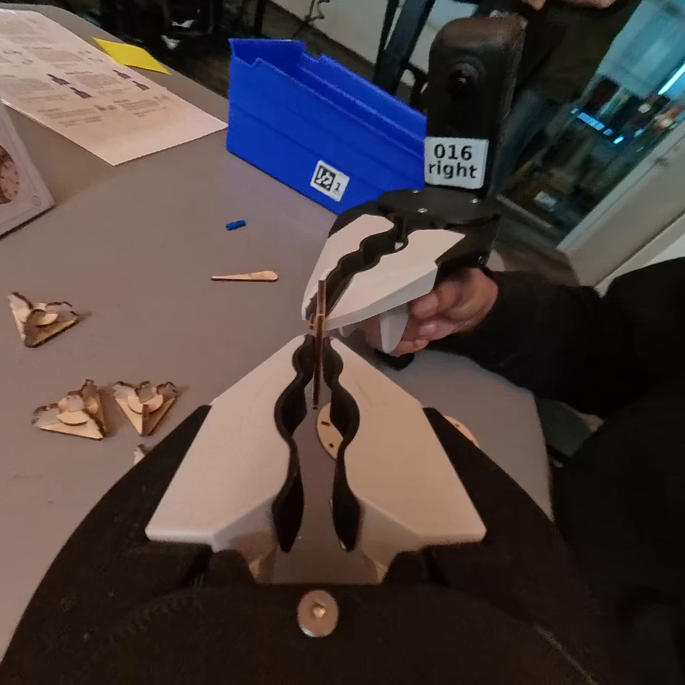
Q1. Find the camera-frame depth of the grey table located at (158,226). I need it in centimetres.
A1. 30.1

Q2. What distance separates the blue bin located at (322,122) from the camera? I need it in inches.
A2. 15.5

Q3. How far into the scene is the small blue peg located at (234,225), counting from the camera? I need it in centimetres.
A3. 34.4

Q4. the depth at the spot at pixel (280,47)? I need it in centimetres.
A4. 47.2

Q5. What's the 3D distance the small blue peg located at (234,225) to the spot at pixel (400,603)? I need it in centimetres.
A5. 34.9

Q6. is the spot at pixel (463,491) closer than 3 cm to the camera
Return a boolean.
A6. false

